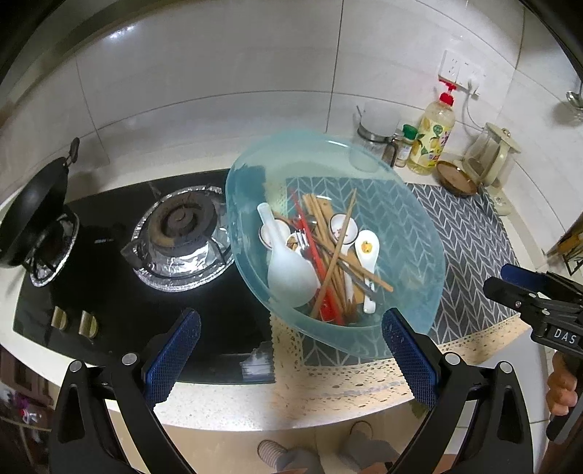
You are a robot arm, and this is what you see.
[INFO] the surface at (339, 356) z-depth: 258 millimeters
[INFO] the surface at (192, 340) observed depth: 96 millimeters
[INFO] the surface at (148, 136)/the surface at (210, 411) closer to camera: The surface at (210, 411)
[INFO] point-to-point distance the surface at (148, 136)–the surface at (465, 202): 829 millimeters
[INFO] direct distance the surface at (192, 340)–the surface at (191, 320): 11 millimeters
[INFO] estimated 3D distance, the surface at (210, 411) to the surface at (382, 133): 566 millimeters
